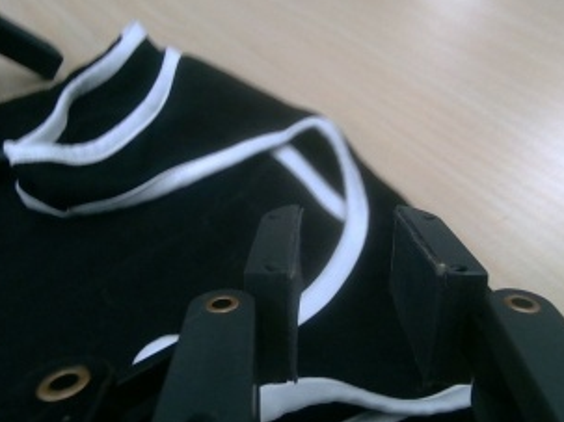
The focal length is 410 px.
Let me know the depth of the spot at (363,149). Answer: 0.231m
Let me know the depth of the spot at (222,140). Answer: 0.231m
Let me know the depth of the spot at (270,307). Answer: 0.076m
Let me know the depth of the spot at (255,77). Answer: 0.274m
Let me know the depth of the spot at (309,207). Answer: 0.202m
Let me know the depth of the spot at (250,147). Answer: 0.226m
